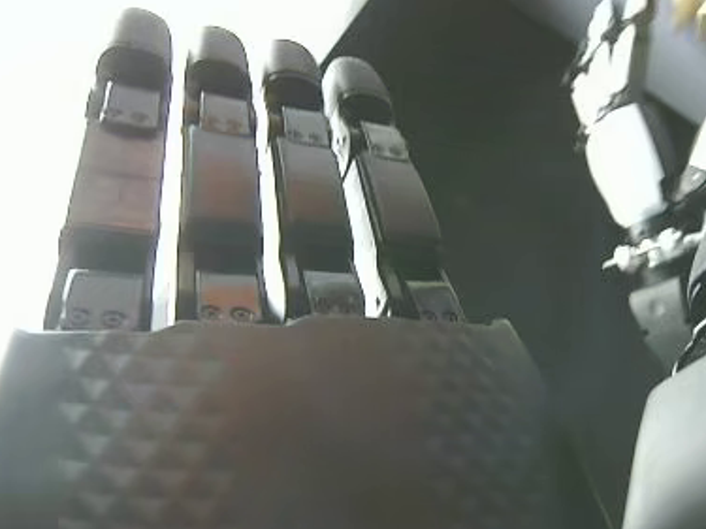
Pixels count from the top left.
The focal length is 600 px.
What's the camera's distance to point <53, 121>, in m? The camera is 0.521 meters from point <53, 121>.
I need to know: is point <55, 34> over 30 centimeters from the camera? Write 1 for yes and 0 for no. 1
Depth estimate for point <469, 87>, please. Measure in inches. 31.0 inches.
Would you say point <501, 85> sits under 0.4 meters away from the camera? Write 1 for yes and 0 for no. 0
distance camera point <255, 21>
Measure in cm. Roughly 57.1 centimeters.
